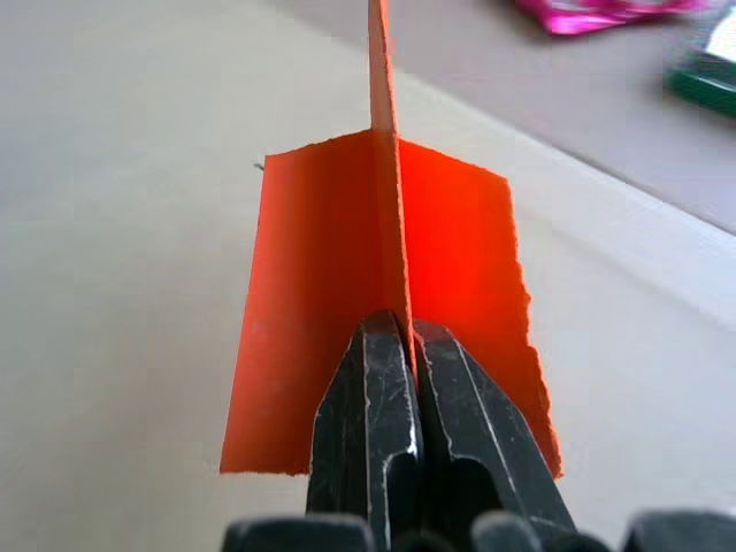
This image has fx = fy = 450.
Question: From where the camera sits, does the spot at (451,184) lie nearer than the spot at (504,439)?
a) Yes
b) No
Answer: b)

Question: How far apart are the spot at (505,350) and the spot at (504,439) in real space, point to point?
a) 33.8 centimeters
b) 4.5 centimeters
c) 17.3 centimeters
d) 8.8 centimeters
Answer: b)

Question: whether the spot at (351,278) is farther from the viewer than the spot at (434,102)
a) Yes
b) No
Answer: b)

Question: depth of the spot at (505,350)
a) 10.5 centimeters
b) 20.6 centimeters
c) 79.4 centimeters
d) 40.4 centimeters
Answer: a)

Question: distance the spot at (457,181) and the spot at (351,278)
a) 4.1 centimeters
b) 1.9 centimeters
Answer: a)

